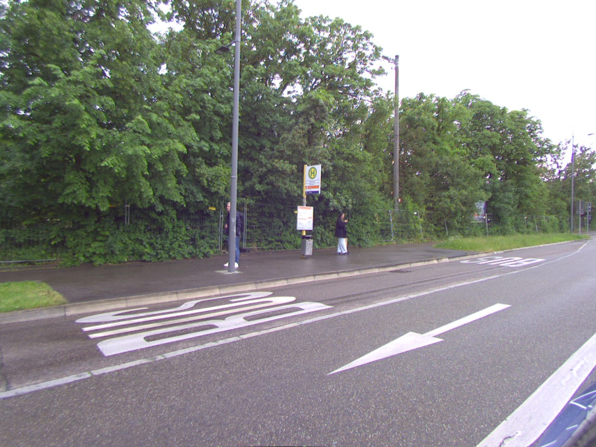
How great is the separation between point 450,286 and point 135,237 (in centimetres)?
936

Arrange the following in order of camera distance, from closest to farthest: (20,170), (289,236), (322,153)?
(20,170)
(322,153)
(289,236)

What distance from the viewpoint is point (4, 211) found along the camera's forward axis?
9787mm

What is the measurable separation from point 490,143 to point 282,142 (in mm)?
28179

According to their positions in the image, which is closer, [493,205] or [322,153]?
[322,153]

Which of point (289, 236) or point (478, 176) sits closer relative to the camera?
point (289, 236)

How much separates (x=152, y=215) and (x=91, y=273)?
316 cm

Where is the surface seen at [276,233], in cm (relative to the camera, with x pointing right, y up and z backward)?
(-102, -47, -1765)

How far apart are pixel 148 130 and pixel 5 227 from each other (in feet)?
16.1

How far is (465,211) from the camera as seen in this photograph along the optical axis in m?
27.8

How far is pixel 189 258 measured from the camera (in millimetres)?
12749

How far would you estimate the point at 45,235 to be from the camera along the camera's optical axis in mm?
10365

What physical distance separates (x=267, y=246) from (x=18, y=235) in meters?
8.70

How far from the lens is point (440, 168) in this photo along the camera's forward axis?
27.4 meters

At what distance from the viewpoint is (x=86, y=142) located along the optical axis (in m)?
9.15

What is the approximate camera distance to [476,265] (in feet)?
44.5

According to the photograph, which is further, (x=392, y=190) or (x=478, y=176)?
(x=478, y=176)

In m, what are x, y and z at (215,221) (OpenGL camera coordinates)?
(-3.26, 0.08, -14.38)

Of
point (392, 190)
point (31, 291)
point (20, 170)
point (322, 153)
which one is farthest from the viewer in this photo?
point (392, 190)

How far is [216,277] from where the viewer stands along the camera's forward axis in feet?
29.5

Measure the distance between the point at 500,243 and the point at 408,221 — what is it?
5.24 metres

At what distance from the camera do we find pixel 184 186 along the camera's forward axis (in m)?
12.7

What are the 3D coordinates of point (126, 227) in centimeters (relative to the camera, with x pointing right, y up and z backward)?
(-551, -12, -1170)
